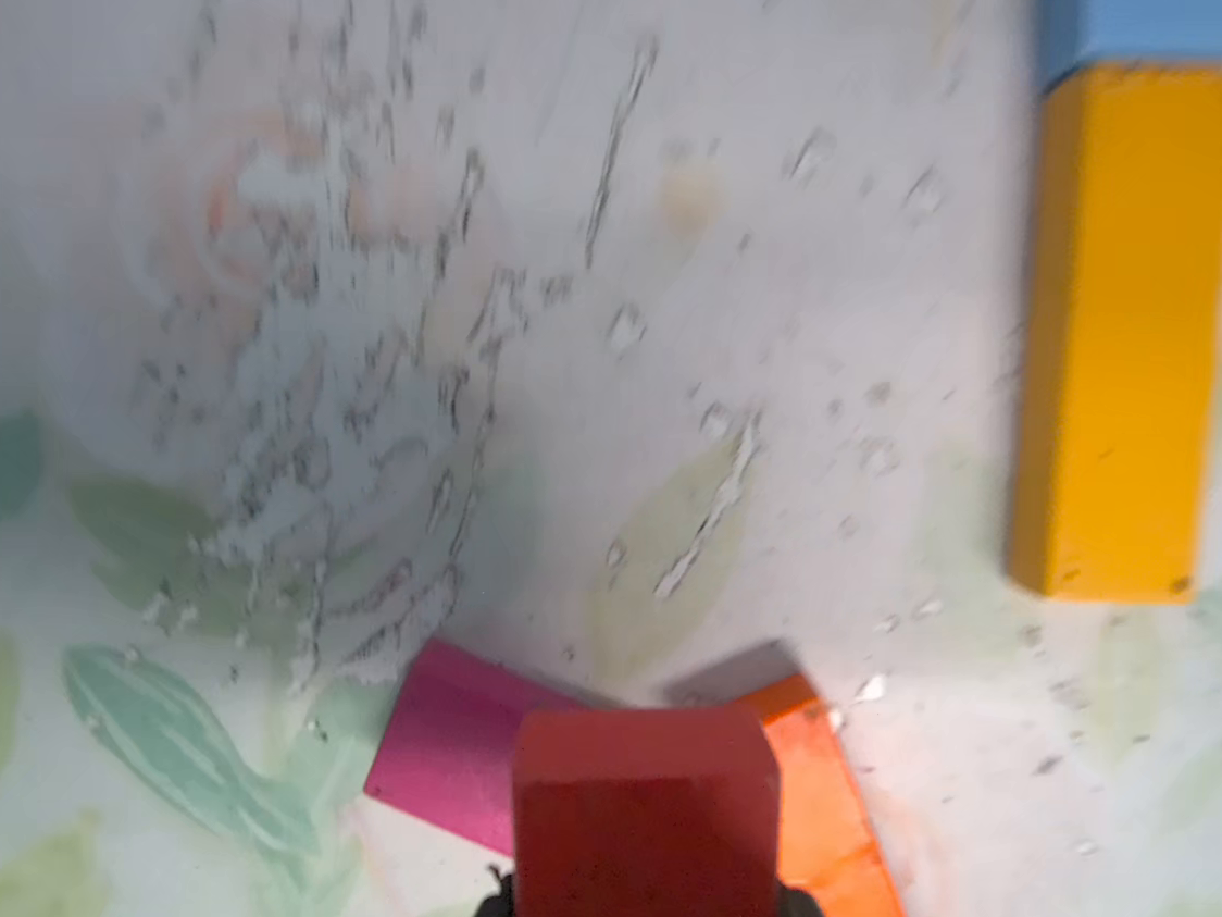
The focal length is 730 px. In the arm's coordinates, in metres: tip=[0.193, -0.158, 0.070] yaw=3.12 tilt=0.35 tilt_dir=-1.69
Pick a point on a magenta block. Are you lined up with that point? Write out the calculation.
Magenta block: at (441, 761)
Going straight down, the gripper lands at: (644, 897)
Error right in the image ≈ -0.040 m
Error up in the image ≈ -0.010 m (measured parallel to the ground, though from here the point appears above the landing spot)
Image right, in the arm's axes = (cos(yaw), sin(yaw)) = (cos(3.12), sin(3.12)) = (-1.000, 0.022)
Image up, in the arm's axes = (-sin(yaw), cos(yaw)) = (-0.022, -1.000)
Move = error right * image right + error up * image up = -0.040 * (-1.000, 0.022) + (-0.010) * (-0.022, -1.000) = (0.040, 0.009) m
New position = tip + move = (0.193, -0.158) + (0.040, 0.009) = (0.233, -0.149) m
Length of the move = sqrt(0.040^2 + 0.009^2) = 0.041 m
Lined up (within 0.02 m)? 0.041 >= 0.02, so no
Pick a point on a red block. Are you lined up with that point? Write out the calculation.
Red block: at (645, 793)
Going straight down, the gripper lands at: (644, 897)
Error right in the image ≈ -0.001 m
Error up in the image ≈ 0.024 m
Image right, in the arm's axes = (cos(yaw), sin(yaw)) = (cos(3.12), sin(3.12)) = (-1.000, 0.022)
Image up, in the arm's axes = (-sin(yaw), cos(yaw)) = (-0.022, -1.000)
Move = error right * image right + error up * image up = -0.001 * (-1.000, 0.022) + 0.024 * (-0.022, -1.000) = (0.000, -0.024) m
New position = tip + move = (0.193, -0.158) + (0.000, -0.024) = (0.193, -0.182) m
Length of the move = sqrt(0.000^2 + (-0.024)^2) = 0.024 m
Lined up (within 0.02 m)? 0.024 >= 0.02, so no
